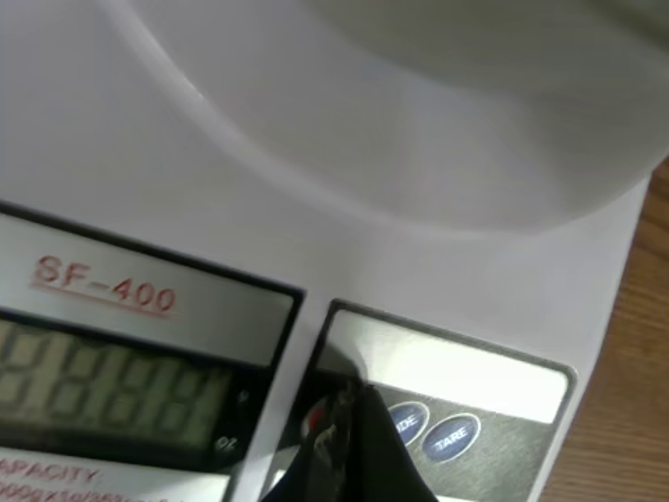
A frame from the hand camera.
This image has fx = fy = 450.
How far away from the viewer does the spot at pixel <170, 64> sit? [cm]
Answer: approximately 8.3 centimeters
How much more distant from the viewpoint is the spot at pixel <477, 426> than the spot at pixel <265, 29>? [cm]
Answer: approximately 2.1 centimeters
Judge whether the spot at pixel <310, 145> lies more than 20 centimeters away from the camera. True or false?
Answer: false
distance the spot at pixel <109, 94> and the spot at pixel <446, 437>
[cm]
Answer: approximately 10.0 centimeters
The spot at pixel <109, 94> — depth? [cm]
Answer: approximately 8.1 centimeters
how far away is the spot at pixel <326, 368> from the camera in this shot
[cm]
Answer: approximately 9.6 centimeters
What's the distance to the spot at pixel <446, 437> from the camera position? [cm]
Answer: approximately 10.5 centimeters
